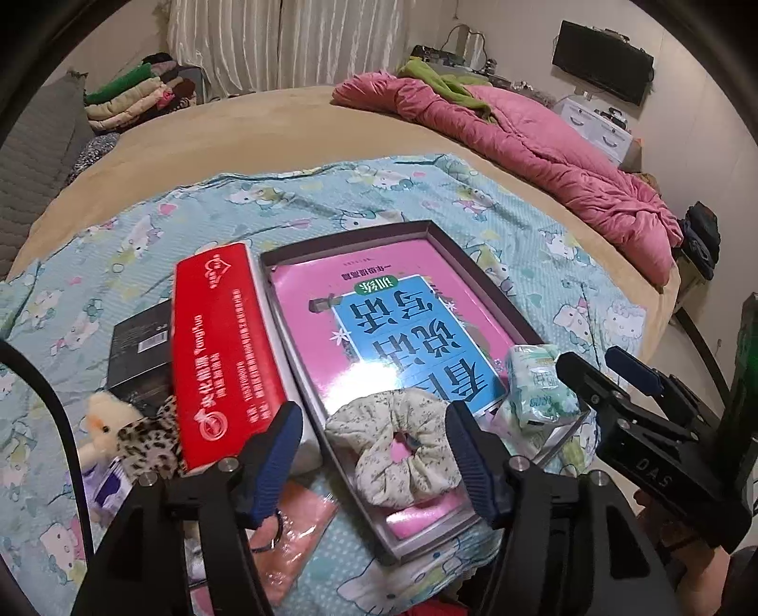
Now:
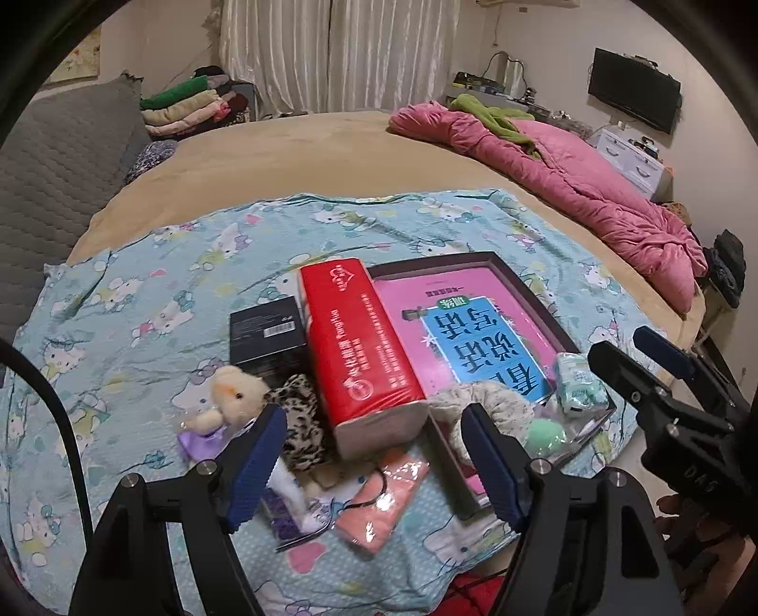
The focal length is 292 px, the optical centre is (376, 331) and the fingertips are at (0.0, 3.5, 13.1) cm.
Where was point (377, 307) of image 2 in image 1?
[251, 306]
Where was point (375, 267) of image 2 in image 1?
[280, 249]
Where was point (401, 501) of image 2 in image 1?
[302, 547]
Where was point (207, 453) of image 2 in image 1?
[90, 492]
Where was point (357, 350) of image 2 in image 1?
[215, 370]
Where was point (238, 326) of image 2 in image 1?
[118, 340]
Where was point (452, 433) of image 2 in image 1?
[357, 468]
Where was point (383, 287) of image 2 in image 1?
[286, 274]
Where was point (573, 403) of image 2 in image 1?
[531, 415]
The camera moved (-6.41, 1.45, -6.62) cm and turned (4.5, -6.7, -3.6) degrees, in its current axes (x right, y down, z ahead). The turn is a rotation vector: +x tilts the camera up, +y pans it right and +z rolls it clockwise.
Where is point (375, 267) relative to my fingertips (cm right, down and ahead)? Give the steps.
In image 1: (280, 249)
Lens distortion: too large to triangulate
Estimated depth ≈ 37.3 cm
Right of the camera ≈ 0.0 cm
Down from the camera ≈ -8.3 cm
From the fingertips = (right, down, depth) - fingertips = (0.0, -8.3, 37.3) - (0.0, 3.5, 13.1) = (0.0, -11.8, 24.2) cm
Between the fingers? no
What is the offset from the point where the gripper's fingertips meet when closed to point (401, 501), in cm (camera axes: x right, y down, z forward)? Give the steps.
In image 1: (302, 547)
Lens distortion: too large to triangulate
Estimated depth ≈ 21.5 cm
Right of the camera ≈ 2.2 cm
Down from the camera ≈ 14.3 cm
From the fingertips = (right, down, depth) - fingertips = (2.2, 14.3, 21.5) - (0.0, 3.5, 13.1) = (2.2, 10.8, 8.4) cm
Between the fingers? no
